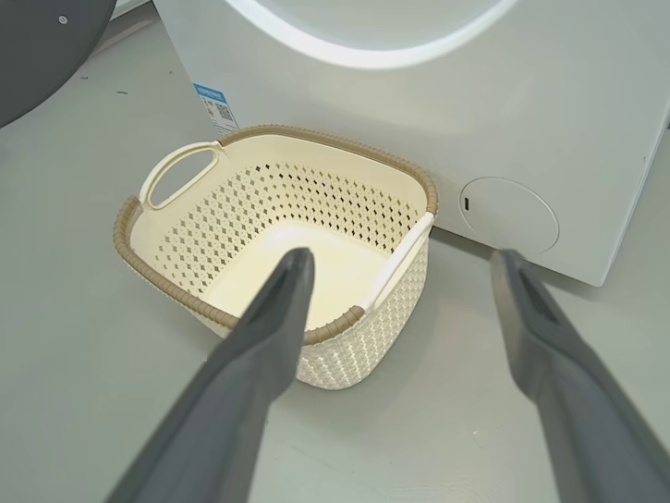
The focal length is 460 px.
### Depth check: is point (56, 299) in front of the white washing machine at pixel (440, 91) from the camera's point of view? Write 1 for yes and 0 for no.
0

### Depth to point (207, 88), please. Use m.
0.638

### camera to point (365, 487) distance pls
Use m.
0.398

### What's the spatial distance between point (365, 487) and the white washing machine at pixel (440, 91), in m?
0.359

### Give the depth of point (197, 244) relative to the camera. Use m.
0.542

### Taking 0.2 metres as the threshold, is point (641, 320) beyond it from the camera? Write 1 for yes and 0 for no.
1

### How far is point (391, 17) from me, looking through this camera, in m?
0.408

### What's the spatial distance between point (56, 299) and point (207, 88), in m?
0.339

